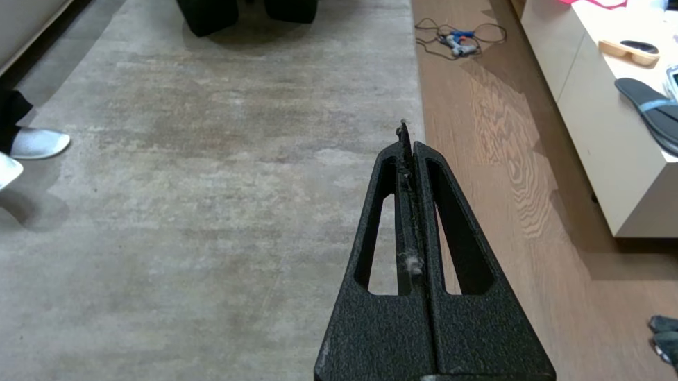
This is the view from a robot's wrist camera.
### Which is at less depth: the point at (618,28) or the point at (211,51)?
the point at (618,28)

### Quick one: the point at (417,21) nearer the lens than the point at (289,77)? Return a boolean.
false

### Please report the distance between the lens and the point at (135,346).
around 1.15 meters

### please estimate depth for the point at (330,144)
around 1.59 meters

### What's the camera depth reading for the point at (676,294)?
around 1.17 meters

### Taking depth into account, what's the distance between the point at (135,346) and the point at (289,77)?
around 1.13 meters

